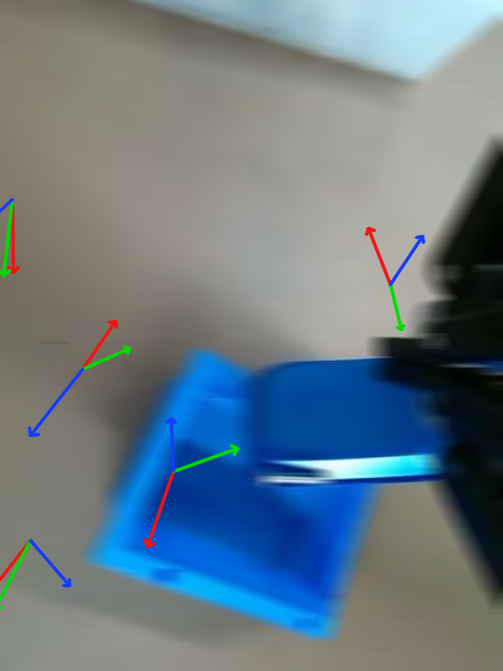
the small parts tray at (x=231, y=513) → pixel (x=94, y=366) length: 14 cm.
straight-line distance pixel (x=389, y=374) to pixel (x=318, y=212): 25 cm.
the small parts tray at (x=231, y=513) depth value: 29 cm.
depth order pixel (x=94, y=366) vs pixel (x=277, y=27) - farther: Pixel (x=277, y=27).
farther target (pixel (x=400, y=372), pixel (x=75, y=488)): Pixel (x=75, y=488).
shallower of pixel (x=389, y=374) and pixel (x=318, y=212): Pixel (x=389, y=374).
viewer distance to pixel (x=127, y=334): 28 cm.
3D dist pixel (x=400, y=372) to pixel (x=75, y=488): 22 cm.
